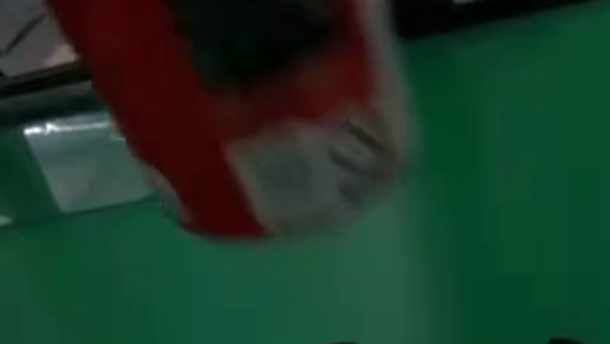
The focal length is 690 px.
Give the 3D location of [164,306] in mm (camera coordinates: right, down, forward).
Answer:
(-69, 67, 346)

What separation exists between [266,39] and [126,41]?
25 millimetres

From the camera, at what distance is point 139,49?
13.1 cm

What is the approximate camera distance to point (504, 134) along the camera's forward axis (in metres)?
0.387

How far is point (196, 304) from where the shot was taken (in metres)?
0.341

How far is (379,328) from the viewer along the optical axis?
0.292 metres

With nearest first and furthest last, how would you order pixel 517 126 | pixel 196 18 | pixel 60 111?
pixel 196 18, pixel 517 126, pixel 60 111

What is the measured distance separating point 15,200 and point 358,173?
38.7 cm

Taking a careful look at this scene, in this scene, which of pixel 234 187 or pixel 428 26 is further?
pixel 428 26

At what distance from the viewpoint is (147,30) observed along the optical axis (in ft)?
0.424

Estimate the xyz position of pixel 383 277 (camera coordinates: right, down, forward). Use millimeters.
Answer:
(37, 49, 318)

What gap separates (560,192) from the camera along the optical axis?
13.08 inches

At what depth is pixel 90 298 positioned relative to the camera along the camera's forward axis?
371mm

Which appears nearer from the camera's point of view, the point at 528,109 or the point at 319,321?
the point at 319,321

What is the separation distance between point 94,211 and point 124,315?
0.372 feet

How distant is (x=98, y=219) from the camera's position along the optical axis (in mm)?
437

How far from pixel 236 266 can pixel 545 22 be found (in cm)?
28.9

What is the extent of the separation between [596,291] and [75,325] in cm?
25.1

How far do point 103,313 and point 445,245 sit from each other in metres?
0.177

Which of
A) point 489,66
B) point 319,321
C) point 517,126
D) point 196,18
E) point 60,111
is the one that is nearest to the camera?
point 196,18

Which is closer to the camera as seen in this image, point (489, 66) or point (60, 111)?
point (489, 66)

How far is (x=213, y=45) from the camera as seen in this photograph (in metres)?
0.131

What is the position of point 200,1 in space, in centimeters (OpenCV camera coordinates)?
(-1.8, -3.0, 12.8)
